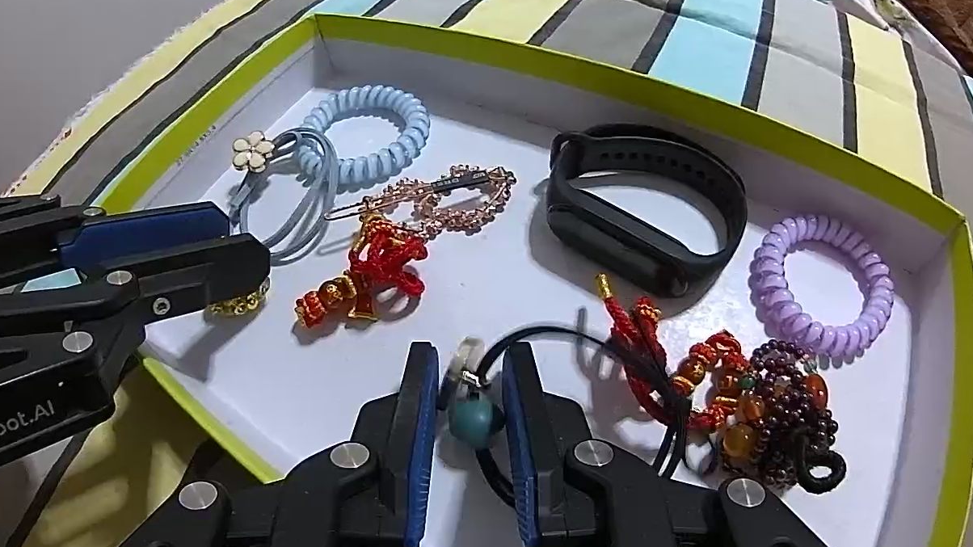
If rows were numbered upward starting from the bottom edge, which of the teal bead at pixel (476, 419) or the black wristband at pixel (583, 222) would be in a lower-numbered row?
the teal bead
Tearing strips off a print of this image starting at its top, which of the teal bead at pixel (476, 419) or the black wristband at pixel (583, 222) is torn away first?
the black wristband
